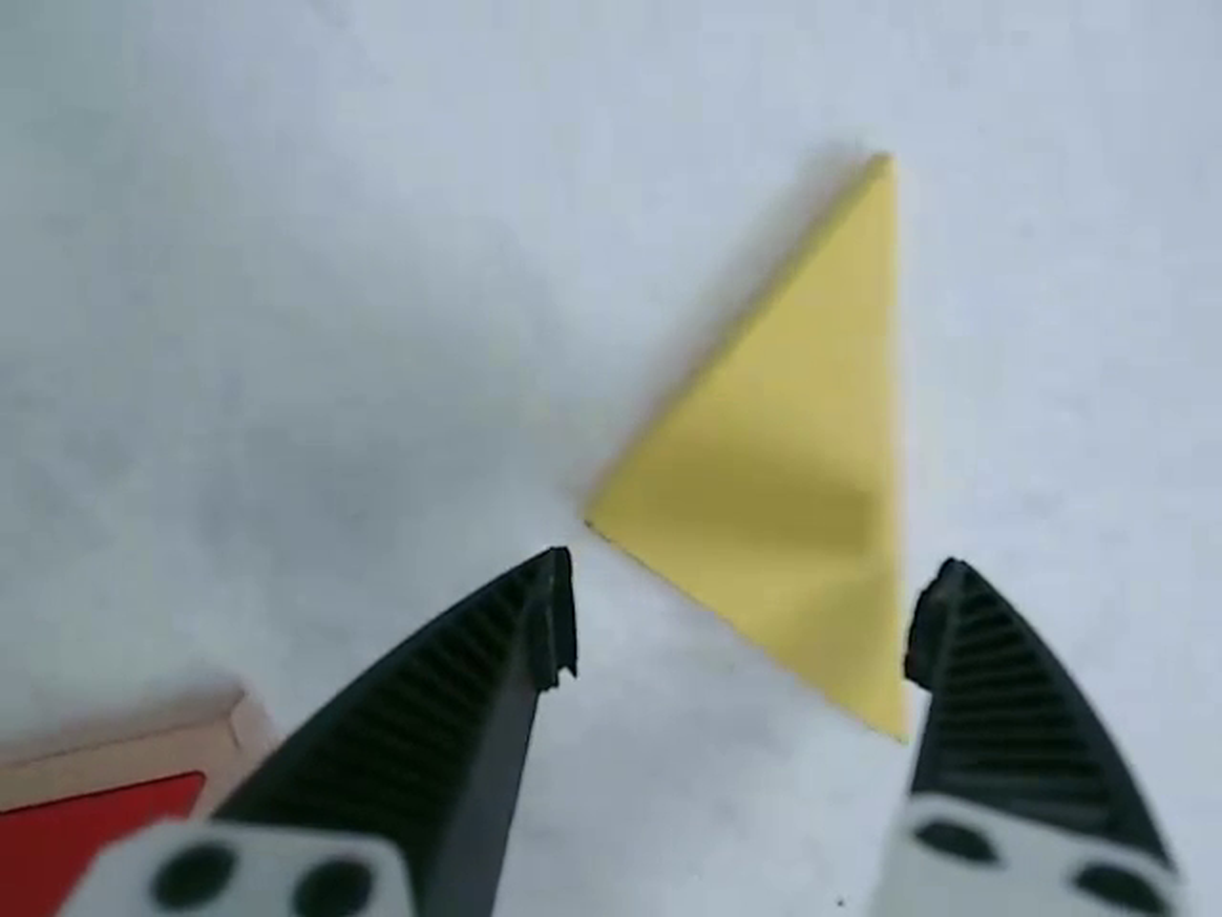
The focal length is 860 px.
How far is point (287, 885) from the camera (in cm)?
7.2
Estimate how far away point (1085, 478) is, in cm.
14.2
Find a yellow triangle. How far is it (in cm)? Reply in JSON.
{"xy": [793, 449], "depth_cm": 14.0}
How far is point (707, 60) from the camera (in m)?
0.12
